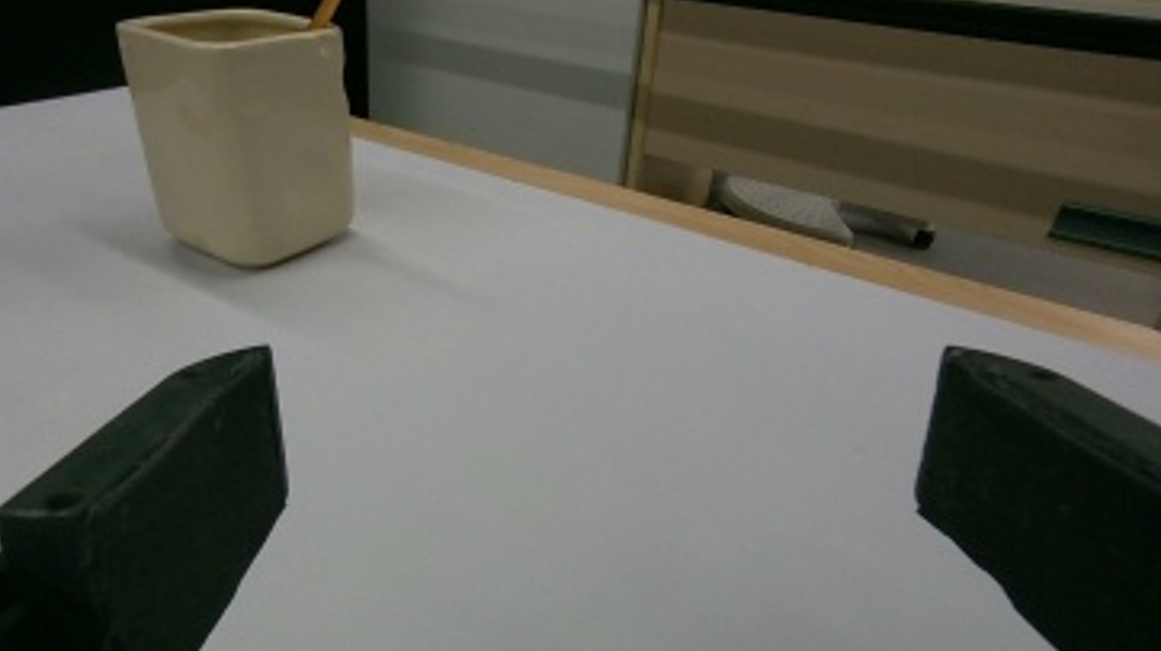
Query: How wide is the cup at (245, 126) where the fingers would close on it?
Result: ~9.4 centimetres.
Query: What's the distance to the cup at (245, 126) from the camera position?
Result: ~30.4 centimetres.
